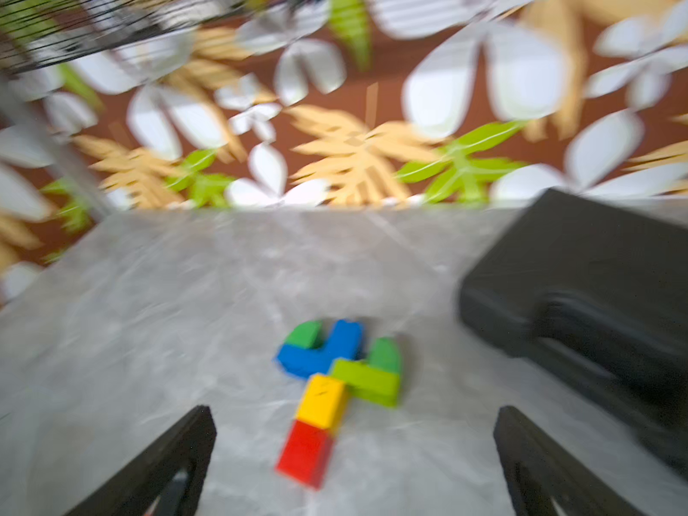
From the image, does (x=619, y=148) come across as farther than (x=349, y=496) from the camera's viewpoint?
Yes

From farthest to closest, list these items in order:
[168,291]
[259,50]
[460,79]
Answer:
[168,291]
[259,50]
[460,79]

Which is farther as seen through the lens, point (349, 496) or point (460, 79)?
point (460, 79)

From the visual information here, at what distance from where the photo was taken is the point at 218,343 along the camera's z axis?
37.1 centimetres

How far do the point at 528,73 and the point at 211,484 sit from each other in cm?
52.7

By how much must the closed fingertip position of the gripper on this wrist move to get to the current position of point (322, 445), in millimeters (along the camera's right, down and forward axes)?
(-21, 94, 145)

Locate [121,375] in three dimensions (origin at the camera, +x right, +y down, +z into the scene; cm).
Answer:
(-27.7, 13.6, 37.3)

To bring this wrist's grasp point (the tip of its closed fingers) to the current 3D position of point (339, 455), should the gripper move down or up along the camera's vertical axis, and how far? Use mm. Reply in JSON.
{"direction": "down", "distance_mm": 113}

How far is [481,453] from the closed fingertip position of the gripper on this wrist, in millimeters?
205

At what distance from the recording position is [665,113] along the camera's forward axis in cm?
32.5

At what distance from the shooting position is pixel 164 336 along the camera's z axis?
0.401 metres

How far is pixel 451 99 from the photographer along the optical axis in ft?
1.244

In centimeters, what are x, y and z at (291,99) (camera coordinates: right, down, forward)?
(-7.7, -22.2, 43.7)

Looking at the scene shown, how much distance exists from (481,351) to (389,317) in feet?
0.334

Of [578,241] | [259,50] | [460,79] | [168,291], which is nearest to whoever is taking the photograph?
[578,241]

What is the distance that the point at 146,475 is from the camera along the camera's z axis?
69mm

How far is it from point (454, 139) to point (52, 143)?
79.4 cm

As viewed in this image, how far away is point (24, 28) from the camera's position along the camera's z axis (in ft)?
1.516

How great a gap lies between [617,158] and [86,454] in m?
0.709

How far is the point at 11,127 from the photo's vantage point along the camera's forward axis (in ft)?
1.916

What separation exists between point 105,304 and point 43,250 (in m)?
0.314

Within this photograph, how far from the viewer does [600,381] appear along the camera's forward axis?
0.212 m

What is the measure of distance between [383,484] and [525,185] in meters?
0.413

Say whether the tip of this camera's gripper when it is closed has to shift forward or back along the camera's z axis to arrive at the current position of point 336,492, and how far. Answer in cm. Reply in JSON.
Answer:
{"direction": "forward", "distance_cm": 14.6}

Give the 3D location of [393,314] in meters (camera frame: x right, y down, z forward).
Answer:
(0.060, 0.062, 0.342)

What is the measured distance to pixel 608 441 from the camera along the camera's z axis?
0.725 ft

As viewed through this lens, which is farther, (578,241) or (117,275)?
(117,275)
